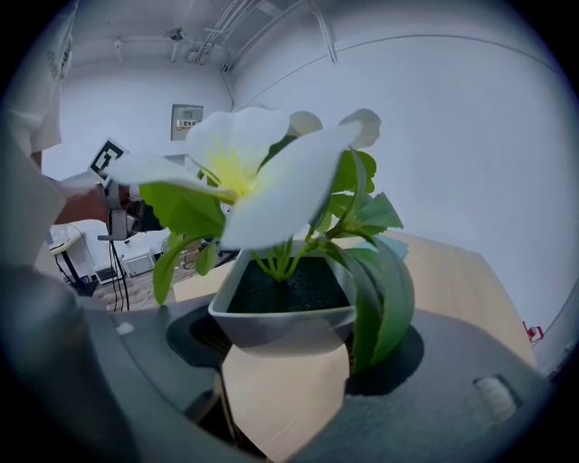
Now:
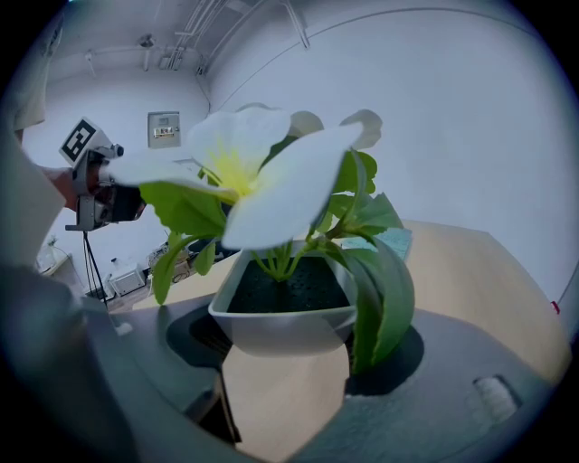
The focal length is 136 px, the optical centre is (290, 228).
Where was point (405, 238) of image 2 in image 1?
[399, 251]
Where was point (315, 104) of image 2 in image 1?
[337, 119]
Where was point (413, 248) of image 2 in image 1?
[406, 259]
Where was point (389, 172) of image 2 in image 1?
[396, 190]
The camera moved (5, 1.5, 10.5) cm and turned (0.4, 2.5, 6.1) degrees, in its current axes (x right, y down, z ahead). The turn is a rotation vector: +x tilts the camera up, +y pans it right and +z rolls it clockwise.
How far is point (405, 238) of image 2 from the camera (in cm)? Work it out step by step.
Match in image 1: (399, 251)
Lens distortion: too large to triangulate
Estimated depth ≈ 34.2 cm
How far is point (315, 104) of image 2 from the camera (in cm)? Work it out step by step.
Match in image 1: (337, 119)
Lens distortion: too large to triangulate
Estimated depth ≈ 70.8 cm
